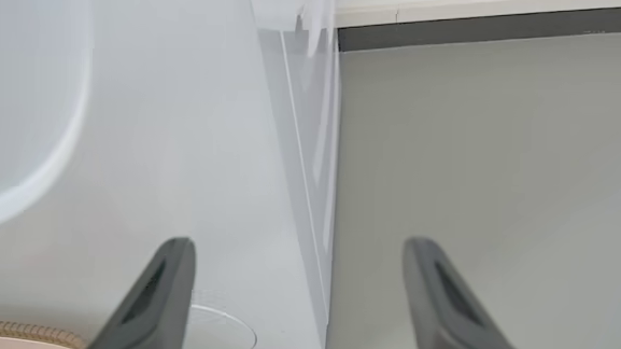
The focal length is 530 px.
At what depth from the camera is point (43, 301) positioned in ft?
1.468

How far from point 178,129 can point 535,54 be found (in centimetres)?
73.6

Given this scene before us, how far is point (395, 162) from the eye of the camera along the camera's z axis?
0.737 m

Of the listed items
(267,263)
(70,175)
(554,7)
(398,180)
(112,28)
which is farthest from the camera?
(554,7)

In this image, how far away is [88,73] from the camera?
274 mm

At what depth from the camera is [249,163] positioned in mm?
314

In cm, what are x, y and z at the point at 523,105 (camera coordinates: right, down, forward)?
(30.8, -10.0, 78.8)

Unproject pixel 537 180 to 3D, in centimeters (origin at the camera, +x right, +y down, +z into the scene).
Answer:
(28.7, 0.8, 68.1)

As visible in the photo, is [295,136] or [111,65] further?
[295,136]

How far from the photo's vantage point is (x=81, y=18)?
10.10 inches

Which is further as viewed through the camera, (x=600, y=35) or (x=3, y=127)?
(x=600, y=35)

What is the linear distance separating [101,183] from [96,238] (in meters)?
0.064

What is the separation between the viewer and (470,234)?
0.634 metres

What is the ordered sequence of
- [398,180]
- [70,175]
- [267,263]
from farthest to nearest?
[398,180] → [267,263] → [70,175]

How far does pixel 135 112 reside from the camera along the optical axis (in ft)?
0.953

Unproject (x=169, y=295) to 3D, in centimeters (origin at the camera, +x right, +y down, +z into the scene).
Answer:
(-2.5, 2.1, 9.0)

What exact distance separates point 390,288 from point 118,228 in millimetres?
333

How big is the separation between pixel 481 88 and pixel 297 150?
1.845ft

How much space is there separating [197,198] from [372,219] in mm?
366

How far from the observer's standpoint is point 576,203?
0.648 meters

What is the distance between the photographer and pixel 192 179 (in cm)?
32.6

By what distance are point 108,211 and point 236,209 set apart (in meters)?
0.088

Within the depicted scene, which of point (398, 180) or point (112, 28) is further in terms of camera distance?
point (398, 180)
